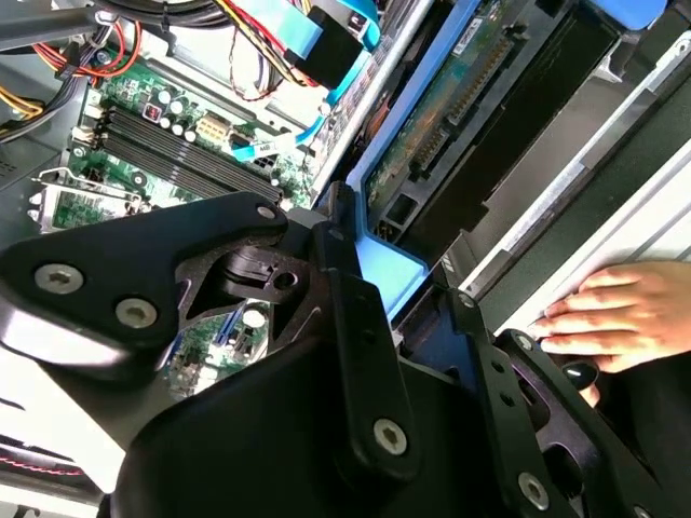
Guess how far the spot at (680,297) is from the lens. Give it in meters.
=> About 0.363 meters.
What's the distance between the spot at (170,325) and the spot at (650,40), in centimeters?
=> About 16.7 centimeters.
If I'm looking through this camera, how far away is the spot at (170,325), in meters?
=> About 0.068 meters.
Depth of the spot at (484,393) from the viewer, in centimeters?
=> About 8.7 centimeters.
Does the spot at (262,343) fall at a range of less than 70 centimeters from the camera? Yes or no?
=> Yes.
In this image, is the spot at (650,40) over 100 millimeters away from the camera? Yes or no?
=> Yes.
